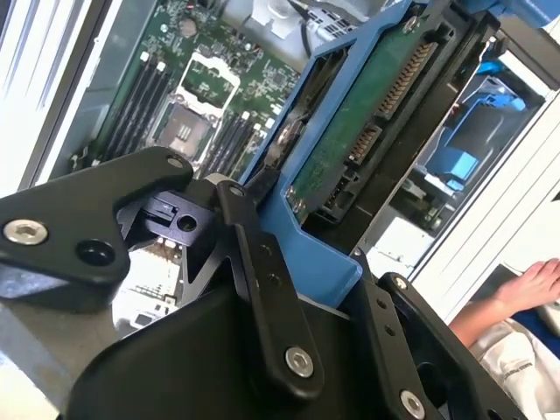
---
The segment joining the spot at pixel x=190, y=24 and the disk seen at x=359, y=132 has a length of 15.1 in.
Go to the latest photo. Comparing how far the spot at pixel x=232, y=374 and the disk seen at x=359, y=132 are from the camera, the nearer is the spot at pixel x=232, y=374.
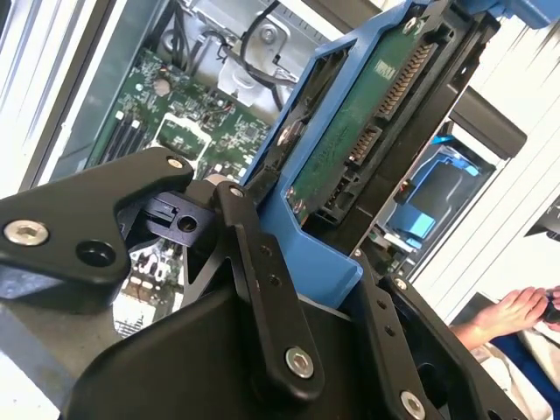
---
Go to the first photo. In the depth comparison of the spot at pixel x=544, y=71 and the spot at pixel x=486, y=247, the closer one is the spot at pixel x=544, y=71.
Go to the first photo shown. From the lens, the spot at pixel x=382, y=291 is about 4.3 in away.
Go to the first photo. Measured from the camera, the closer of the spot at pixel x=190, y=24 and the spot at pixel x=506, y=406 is the spot at pixel x=506, y=406.
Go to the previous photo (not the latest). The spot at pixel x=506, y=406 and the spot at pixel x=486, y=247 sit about 26.8 in from each other.
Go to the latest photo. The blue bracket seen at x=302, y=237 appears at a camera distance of 4.3 in.
